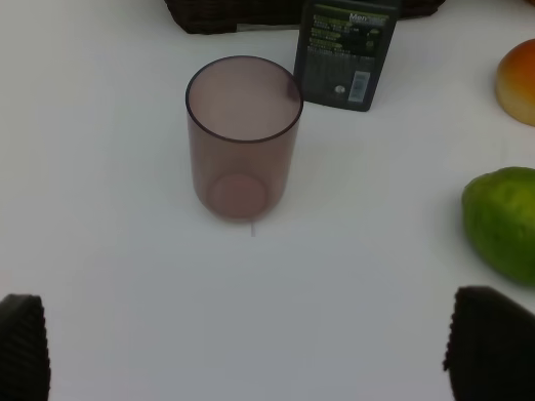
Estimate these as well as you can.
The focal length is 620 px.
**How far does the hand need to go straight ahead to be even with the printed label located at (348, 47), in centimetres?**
About 33 centimetres along the axis.

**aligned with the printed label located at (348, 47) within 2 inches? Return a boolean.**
False

